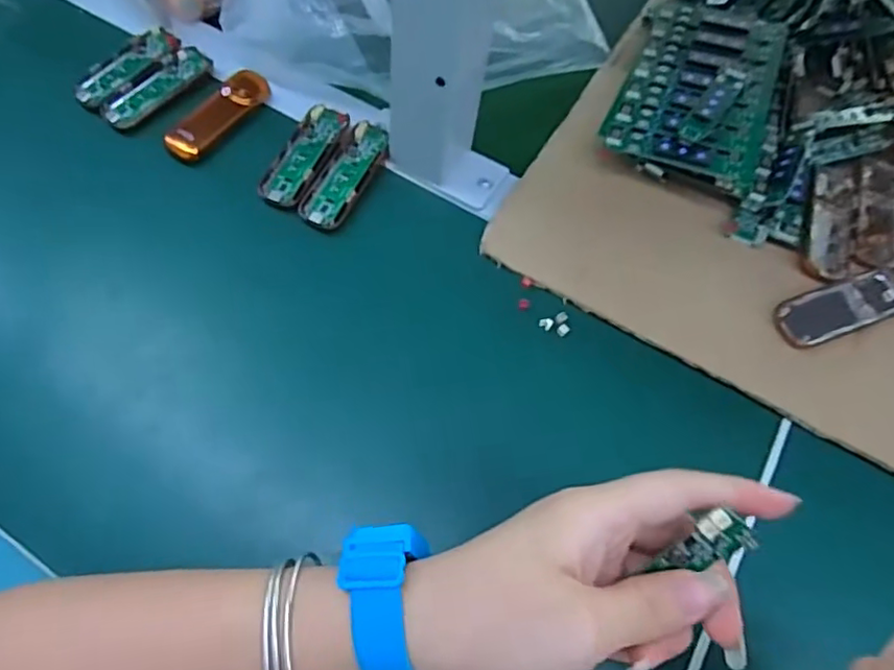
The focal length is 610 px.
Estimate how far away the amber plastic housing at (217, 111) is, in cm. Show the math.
Edge pixels: (171, 155), (262, 76)
Actual size ≈ 8.1 cm
Apparent size = √((262 − 171)² + (155 − 76)²) = 121 px
Distance = focal length × actual size ÷ apparent size = 610 × 8.1 ÷ 121 = 40.8 cm
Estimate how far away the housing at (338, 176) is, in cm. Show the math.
Edge pixels: (379, 124), (311, 226)
Actual size ≈ 7.8 cm
Apparent size = √((379 − 311)² + (226 − 124)²) = 123 px
Distance = focal length × actual size ÷ apparent size = 610 × 7.8 ÷ 123 = 38.7 cm
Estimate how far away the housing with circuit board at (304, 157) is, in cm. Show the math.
Edge pixels: (334, 109), (272, 206)
Actual size ≈ 7.5 cm
Apparent size = √((334 − 272)² + (206 − 109)²) = 115 px
Distance = focal length × actual size ÷ apparent size = 610 × 7.5 ÷ 115 = 39.8 cm
